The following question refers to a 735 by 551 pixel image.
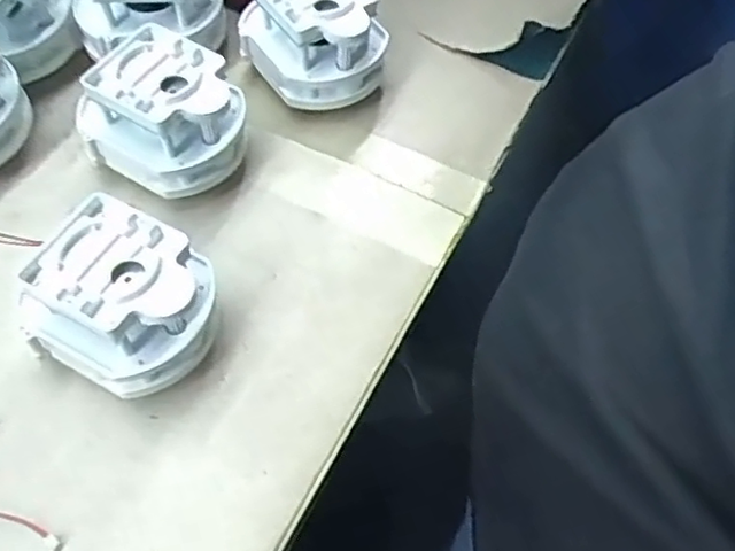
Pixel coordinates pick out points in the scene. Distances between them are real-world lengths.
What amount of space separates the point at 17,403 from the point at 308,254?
12.6cm

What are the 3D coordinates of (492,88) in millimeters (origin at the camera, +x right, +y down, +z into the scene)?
(64, -95, 380)

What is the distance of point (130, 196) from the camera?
0.321 meters

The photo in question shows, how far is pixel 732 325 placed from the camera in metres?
0.232

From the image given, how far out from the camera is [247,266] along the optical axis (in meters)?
0.312

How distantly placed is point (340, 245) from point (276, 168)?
51mm

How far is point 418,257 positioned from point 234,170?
3.51 inches

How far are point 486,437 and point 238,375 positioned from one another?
132 millimetres

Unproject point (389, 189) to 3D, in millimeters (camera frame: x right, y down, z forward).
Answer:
(10, -39, 338)

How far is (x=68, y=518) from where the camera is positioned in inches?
9.94

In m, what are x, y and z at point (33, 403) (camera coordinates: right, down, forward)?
(-0.124, 0.047, 0.276)

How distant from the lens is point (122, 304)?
0.244 metres

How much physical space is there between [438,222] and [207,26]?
0.143 meters

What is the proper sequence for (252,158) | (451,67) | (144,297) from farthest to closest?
(451,67) → (252,158) → (144,297)

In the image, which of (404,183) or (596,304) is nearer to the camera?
(596,304)

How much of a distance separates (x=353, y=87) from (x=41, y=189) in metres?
0.147

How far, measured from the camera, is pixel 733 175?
0.256m

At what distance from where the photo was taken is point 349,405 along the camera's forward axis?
0.922 feet

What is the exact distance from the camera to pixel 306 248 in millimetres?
321

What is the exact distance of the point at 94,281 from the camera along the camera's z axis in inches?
9.83

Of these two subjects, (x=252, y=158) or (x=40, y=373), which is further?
(x=252, y=158)

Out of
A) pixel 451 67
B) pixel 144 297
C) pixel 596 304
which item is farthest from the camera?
pixel 451 67

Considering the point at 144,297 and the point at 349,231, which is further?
the point at 349,231
